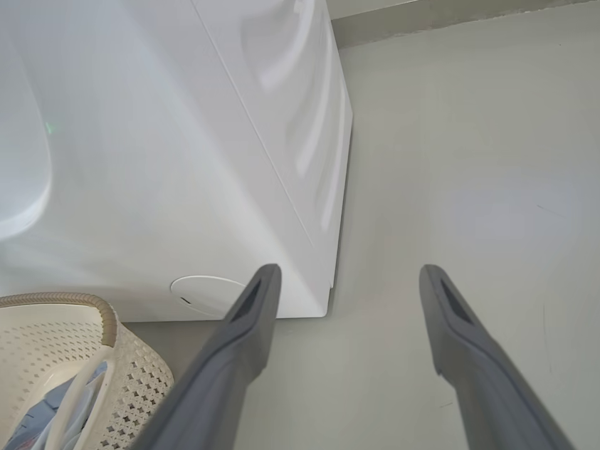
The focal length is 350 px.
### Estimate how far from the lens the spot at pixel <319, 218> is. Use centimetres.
That's 40.3 centimetres.

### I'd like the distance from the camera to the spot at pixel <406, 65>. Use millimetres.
Maybe 725 millimetres.

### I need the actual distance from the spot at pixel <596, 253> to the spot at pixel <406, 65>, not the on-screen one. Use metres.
Best guess: 0.539 metres.

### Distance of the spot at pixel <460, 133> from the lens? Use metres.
I'd estimate 0.542 metres.

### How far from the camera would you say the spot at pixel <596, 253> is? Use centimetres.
It's about 35.0 centimetres away.

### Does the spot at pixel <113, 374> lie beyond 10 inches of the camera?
yes

